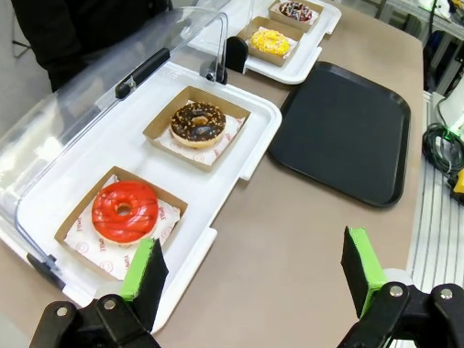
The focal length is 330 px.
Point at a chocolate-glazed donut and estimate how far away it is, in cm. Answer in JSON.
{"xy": [199, 122], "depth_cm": 53.9}
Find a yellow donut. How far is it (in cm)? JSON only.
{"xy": [270, 41], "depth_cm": 71.5}
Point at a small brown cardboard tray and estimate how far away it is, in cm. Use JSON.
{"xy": [156, 129], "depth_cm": 52.7}
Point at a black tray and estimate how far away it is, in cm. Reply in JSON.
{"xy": [341, 136], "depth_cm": 60.5}
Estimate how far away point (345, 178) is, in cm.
54.2
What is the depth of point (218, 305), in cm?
38.9
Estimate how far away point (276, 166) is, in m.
0.543
